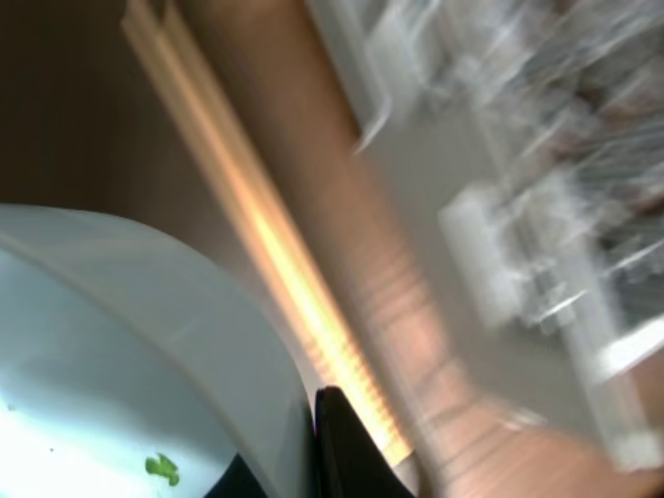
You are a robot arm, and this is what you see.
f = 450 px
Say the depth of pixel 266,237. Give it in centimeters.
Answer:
21.3 cm
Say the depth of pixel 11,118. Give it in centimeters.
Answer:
17.9 cm
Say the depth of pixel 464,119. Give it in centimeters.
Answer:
14.8 cm
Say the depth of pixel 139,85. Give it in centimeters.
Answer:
19.4 cm
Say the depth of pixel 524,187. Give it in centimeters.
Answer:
14.3 cm
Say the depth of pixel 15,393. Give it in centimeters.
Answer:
11.4 cm
